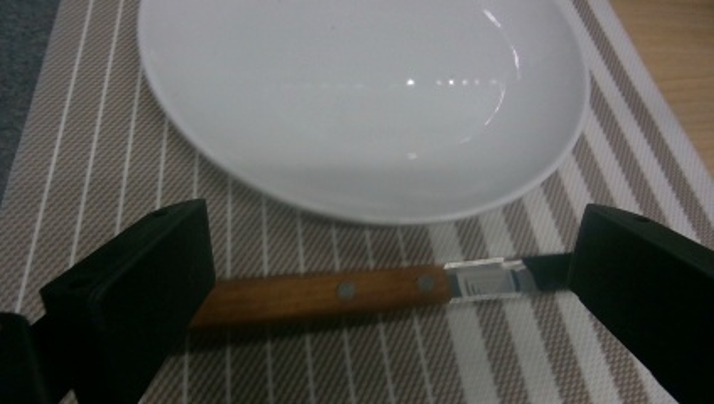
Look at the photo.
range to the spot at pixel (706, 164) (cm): 18.1
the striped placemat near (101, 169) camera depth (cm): 13.6
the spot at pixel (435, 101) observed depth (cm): 16.9
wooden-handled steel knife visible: yes
